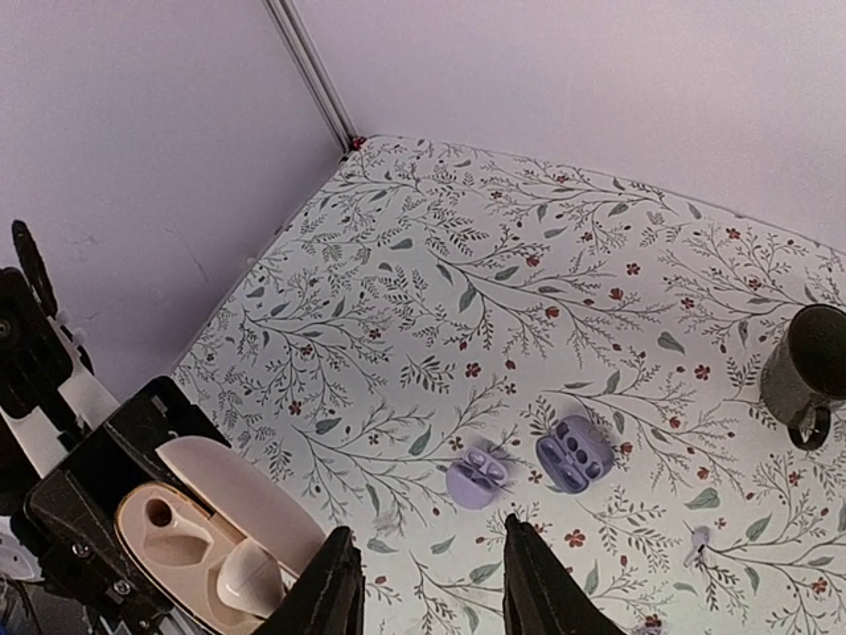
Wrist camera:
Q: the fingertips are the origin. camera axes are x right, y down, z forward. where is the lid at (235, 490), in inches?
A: -1.7, -0.5, -0.2
